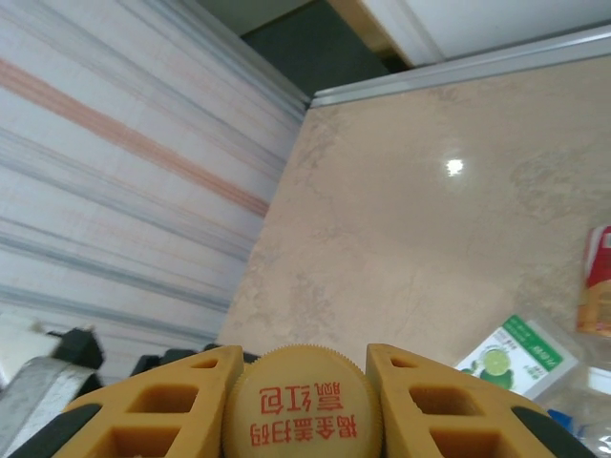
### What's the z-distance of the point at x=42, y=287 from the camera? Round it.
Roughly 23 inches.

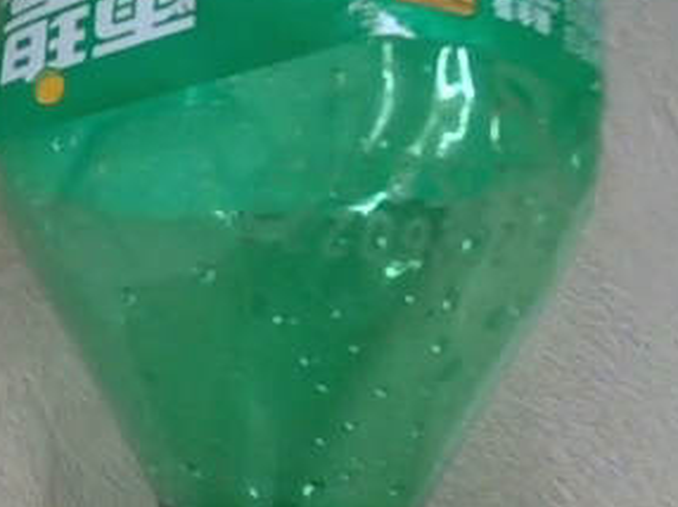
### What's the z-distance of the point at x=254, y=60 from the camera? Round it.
Roughly 3 inches.

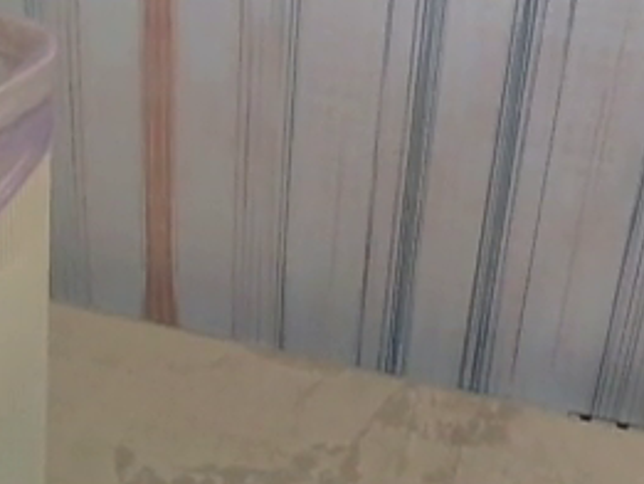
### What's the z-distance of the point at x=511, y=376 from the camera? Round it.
Roughly 33 inches.

